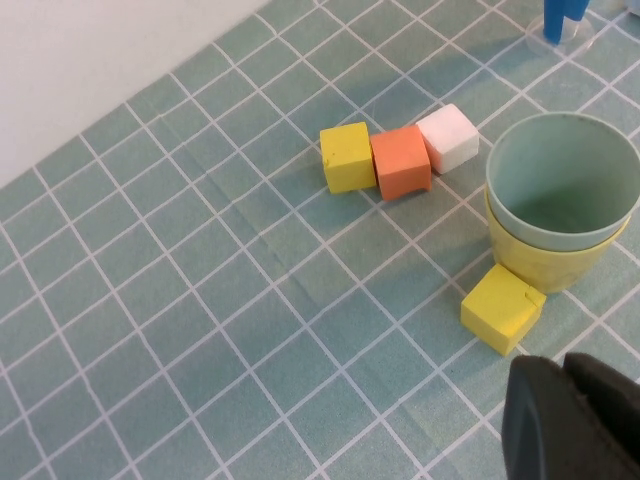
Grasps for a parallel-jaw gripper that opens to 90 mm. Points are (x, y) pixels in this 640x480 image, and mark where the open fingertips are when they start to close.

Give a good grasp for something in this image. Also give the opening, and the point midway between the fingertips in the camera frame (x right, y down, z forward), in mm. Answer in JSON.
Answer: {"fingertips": [[370, 132], [383, 210]], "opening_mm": 75, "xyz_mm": [43, -60, 471]}

